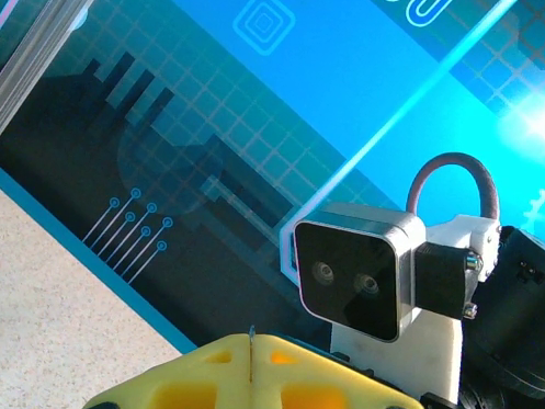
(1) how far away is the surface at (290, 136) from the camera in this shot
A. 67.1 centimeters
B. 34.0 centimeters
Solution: A
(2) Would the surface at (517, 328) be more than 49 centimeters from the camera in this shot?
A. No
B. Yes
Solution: A
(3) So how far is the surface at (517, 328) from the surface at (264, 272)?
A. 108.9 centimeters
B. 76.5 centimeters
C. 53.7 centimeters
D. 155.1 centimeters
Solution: C
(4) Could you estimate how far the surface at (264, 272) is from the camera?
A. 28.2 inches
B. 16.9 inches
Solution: A
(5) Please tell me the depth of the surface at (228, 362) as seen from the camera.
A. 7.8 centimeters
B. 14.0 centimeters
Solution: A
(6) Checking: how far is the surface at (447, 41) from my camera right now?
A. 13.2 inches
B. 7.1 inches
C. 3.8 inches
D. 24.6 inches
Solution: D
